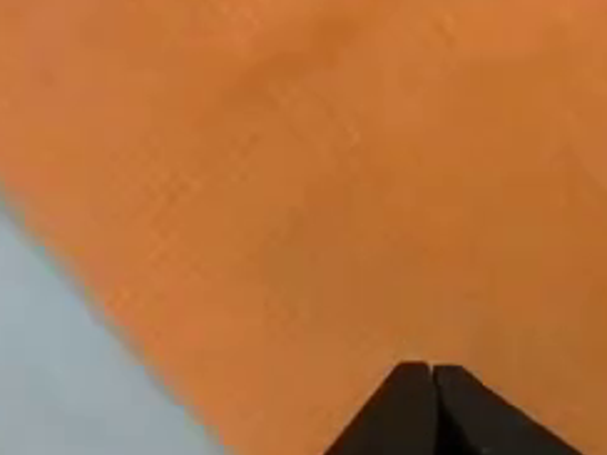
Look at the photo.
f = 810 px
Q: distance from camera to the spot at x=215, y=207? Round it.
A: Approximately 0.13 m.
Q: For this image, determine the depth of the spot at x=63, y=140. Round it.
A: Estimated at 0.13 m.
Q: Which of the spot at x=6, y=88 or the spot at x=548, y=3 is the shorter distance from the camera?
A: The spot at x=548, y=3 is closer to the camera.
